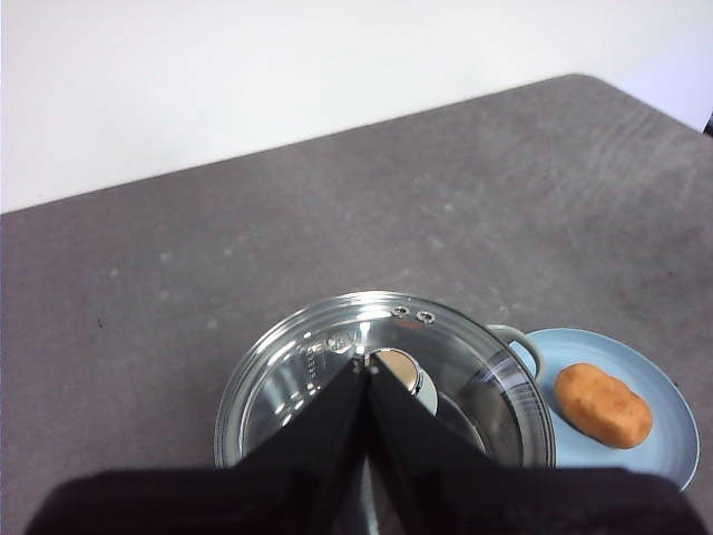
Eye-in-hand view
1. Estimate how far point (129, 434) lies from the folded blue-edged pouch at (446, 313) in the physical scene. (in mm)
No folded blue-edged pouch visible.
2. camera to the light-blue plate distance pls
(in mm)
519
3. How far is point (120, 327) from me, looking through this camera (mm)?
595
